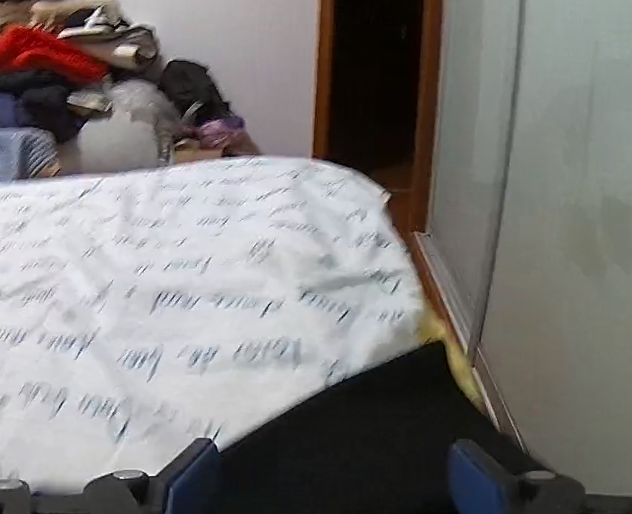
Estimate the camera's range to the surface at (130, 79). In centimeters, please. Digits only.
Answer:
238.4
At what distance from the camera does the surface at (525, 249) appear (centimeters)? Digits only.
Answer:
82.4
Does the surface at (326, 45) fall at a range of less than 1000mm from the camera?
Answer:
No
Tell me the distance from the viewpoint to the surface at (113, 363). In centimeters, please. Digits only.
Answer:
28.9
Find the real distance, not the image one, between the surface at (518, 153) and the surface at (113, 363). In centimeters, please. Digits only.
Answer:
77.9
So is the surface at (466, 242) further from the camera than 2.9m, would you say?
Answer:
No
